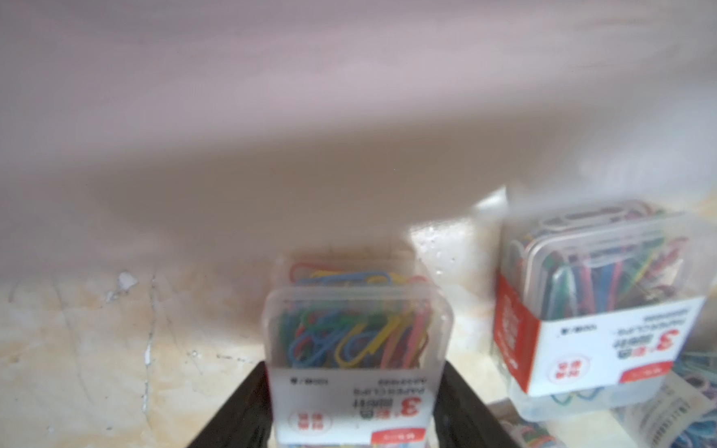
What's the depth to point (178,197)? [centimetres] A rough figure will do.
8
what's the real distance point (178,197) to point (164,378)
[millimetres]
77
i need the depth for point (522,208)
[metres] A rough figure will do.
0.09
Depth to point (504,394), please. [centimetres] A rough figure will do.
13
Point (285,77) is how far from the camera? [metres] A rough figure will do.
0.07
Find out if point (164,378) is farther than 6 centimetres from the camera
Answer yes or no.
Yes
